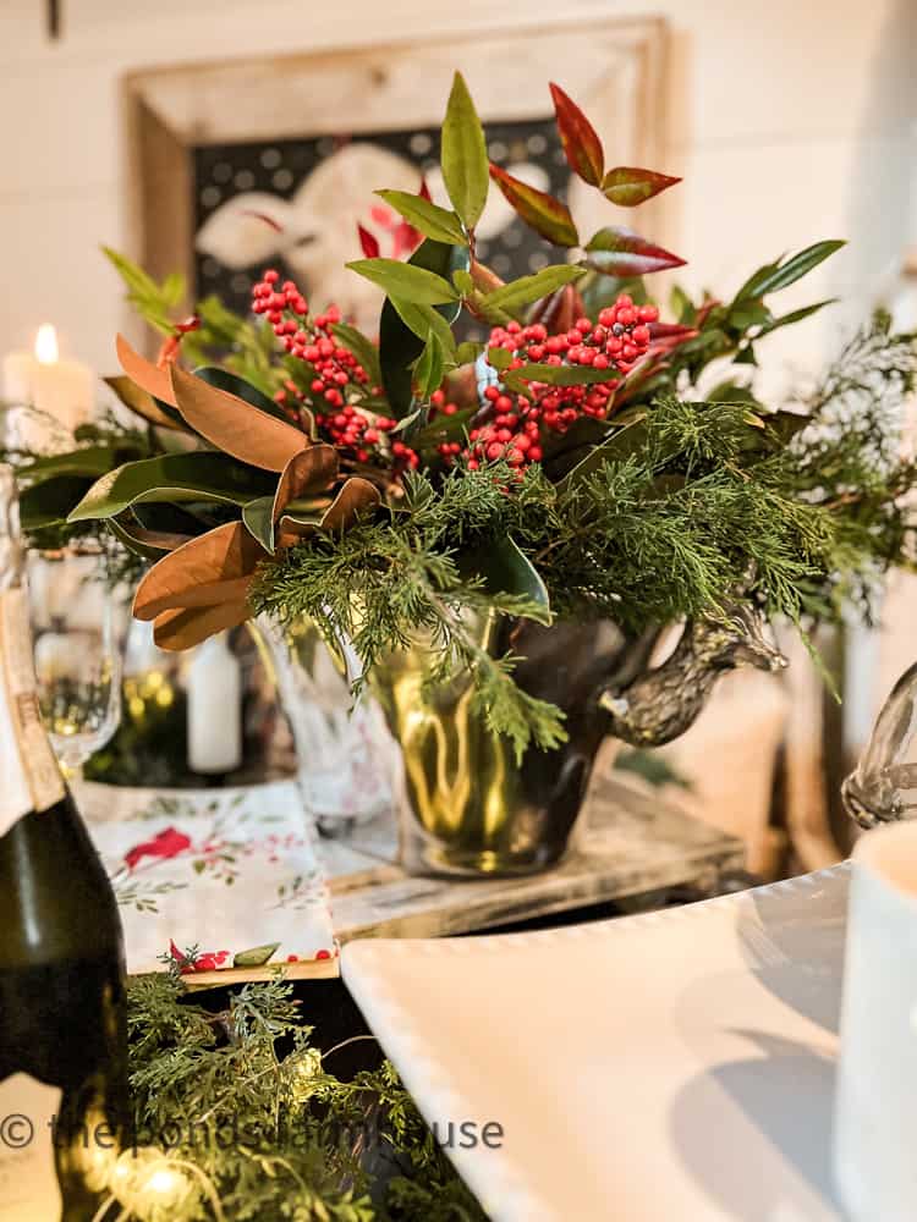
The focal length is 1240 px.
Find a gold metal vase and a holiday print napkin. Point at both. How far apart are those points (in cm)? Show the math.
Gold metal vase: at (554, 783), depth ≈ 83.1 cm
Holiday print napkin: at (213, 876), depth ≈ 82.6 cm
Difference across the image ≈ 23.7 cm
Depth difference = 83.1 - 82.6 = 0.5 cm
Straight-line distance = √(difference across the image² + depth difference²) = √(23.7² + 0.5²) = 23.7 cm
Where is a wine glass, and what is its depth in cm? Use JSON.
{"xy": [76, 653], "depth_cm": 93.1}
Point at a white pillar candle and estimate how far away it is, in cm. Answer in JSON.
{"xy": [214, 708], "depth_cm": 116.1}
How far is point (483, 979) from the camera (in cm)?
62.9
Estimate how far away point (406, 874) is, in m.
0.853
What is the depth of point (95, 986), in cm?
61.4
